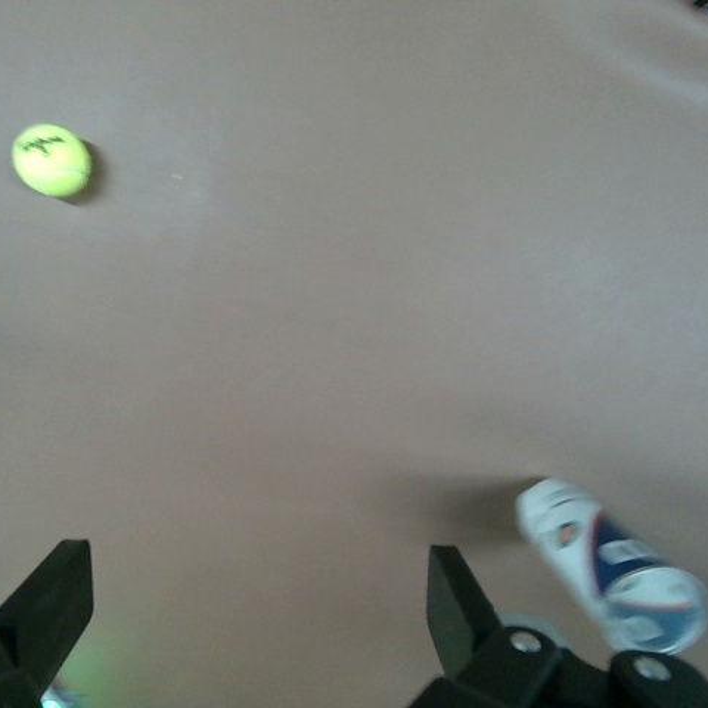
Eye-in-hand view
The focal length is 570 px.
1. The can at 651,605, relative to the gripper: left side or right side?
Right
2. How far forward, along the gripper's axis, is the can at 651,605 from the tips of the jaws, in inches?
9.8 inches
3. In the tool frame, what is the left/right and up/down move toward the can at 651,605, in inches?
Right by 10.8 inches, down by 5.7 inches
